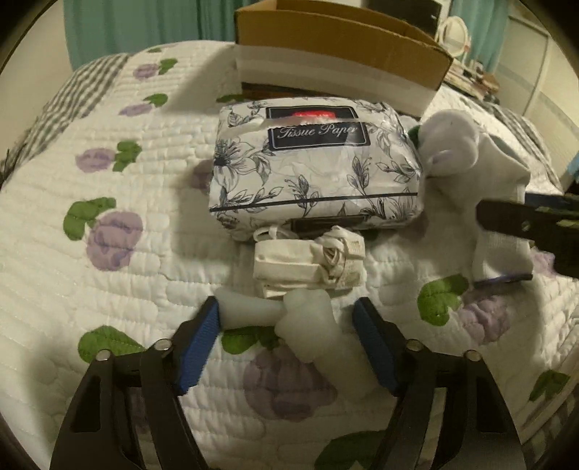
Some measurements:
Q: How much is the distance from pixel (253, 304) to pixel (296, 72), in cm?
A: 21.1 cm.
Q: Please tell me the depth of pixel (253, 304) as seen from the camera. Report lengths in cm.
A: 9.8 cm.
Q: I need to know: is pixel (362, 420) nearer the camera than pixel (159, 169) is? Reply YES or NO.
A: YES.
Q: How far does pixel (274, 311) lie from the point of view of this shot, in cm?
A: 9.3 cm.
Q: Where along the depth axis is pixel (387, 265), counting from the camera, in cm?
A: 13.0 cm.
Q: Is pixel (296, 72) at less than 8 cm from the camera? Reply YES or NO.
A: NO.
